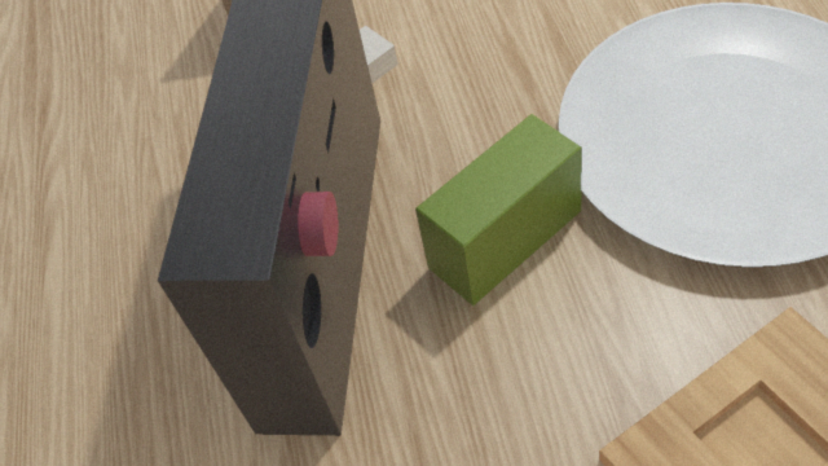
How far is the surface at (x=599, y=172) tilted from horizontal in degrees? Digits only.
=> 21
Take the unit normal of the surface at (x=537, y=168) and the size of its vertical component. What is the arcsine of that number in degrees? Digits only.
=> 90
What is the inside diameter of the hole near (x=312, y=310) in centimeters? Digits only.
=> 3.2
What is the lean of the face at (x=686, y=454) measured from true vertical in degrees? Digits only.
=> 90
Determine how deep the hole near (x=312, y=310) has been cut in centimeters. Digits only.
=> 0.5
